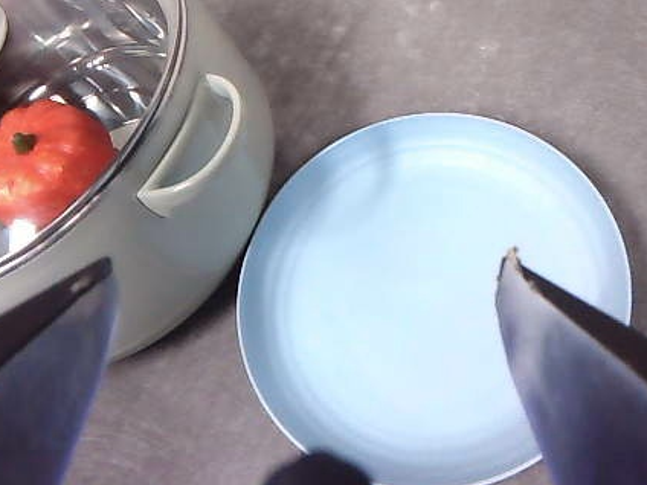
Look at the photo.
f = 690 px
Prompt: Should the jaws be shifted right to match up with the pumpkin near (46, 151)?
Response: no

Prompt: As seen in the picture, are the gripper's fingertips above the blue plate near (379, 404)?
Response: Yes.

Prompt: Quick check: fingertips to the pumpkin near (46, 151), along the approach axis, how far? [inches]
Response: Roughly 9.3 in.

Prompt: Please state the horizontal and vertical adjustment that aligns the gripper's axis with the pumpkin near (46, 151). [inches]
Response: Shift 5.6 in to the left and 2.7 in down.

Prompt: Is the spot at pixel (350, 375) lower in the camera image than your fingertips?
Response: Yes.

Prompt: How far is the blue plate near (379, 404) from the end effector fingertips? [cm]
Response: I'd put it at 5.2 cm.

